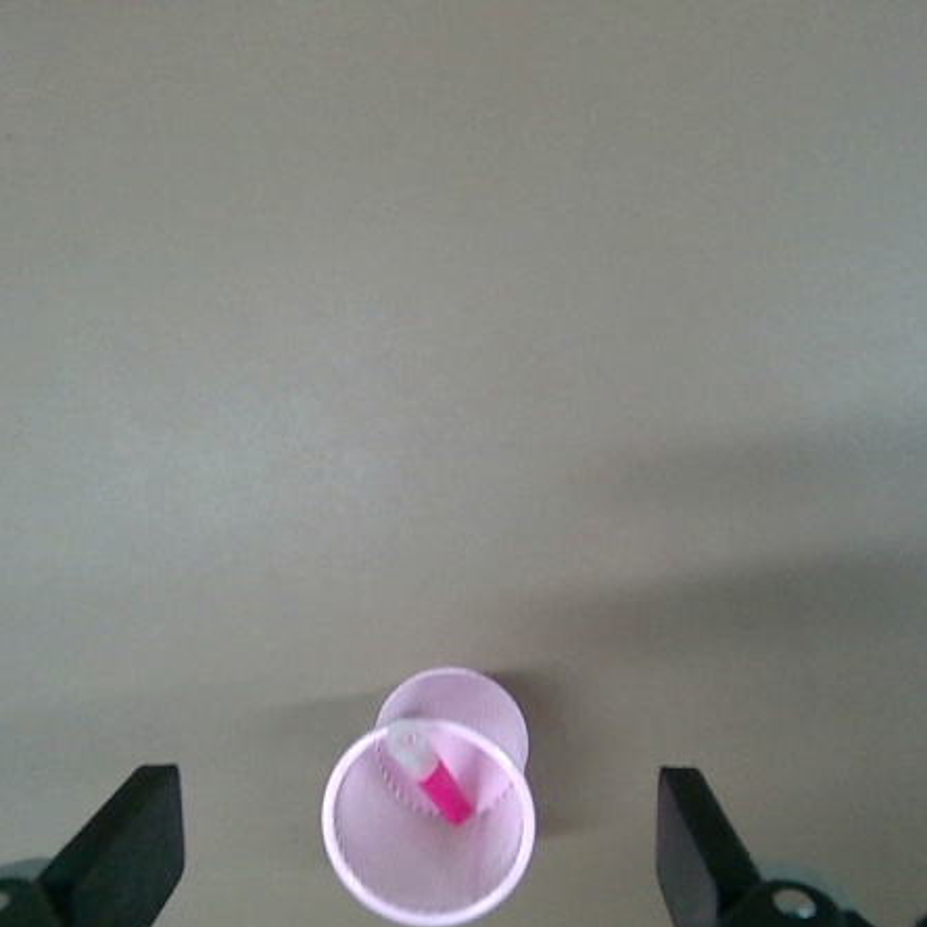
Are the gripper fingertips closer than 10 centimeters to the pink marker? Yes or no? No
